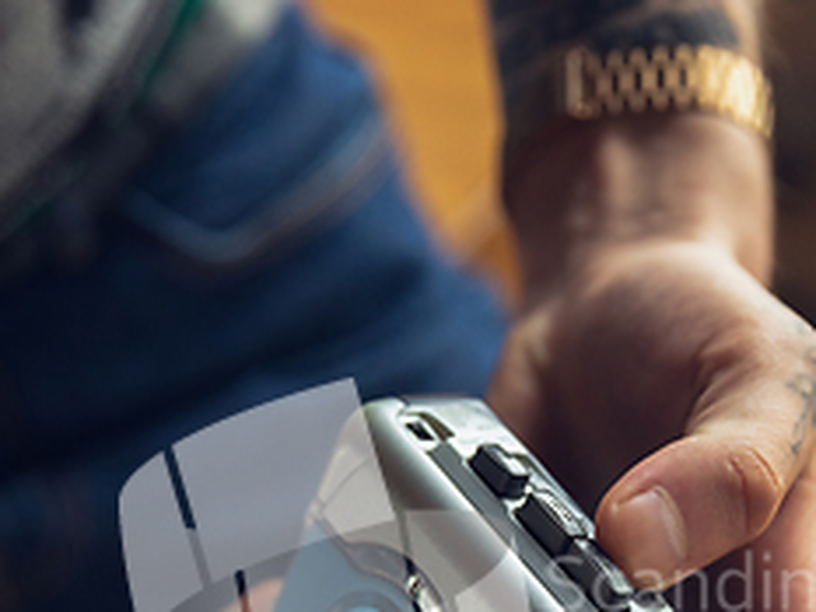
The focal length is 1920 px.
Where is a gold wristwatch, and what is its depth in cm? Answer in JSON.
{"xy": [646, 89], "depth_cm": 46.2}
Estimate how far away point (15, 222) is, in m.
0.469
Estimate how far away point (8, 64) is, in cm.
44.4
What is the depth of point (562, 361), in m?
0.434
